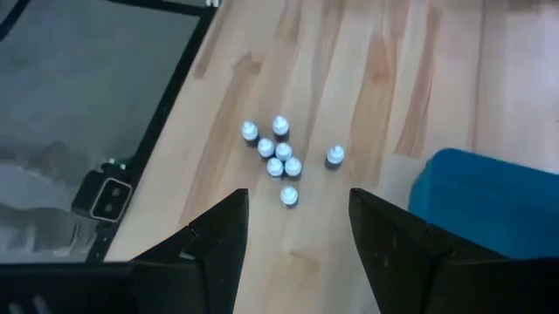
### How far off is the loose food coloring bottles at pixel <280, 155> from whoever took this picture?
0.304 meters

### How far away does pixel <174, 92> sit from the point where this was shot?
0.384 meters

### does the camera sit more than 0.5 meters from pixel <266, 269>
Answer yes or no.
no

